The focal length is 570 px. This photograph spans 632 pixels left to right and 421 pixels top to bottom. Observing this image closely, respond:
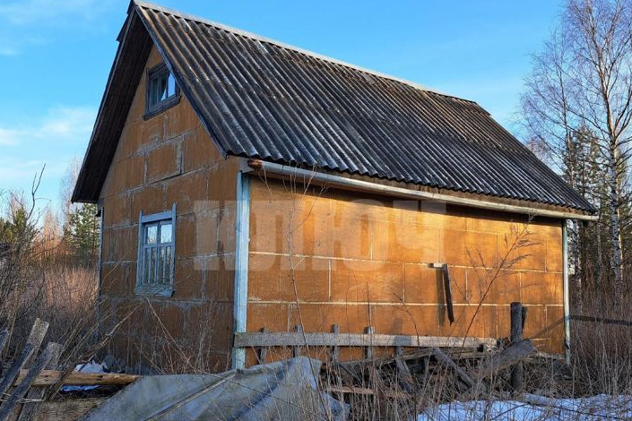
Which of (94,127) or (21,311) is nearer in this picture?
(21,311)

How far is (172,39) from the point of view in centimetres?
913

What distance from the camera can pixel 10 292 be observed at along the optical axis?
225 inches

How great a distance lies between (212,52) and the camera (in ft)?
31.2

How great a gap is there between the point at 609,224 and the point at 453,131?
15077mm

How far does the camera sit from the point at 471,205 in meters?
9.10

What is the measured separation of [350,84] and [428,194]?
12.1 feet

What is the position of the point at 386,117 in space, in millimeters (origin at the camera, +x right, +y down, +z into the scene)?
(1263, -1648, 10308)

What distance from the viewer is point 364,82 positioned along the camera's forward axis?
11727 millimetres

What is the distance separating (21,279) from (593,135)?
58.9 feet

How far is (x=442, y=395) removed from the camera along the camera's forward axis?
16.6ft

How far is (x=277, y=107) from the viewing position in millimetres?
8643

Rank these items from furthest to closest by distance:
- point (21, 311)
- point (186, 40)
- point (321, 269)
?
point (186, 40), point (321, 269), point (21, 311)

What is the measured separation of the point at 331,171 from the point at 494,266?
3.45 metres

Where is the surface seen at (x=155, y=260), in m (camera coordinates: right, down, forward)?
(-2.54, 0.79, 9.10)

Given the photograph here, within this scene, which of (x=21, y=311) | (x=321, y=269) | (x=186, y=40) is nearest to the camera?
(x=21, y=311)

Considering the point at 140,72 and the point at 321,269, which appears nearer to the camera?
the point at 321,269

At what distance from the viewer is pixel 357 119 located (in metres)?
9.58

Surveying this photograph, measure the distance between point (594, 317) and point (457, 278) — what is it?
3034 millimetres

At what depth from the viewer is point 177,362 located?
675 cm

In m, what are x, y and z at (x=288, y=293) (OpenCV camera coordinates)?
(-0.36, 1.07, 7.40)

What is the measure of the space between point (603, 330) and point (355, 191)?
19.1ft
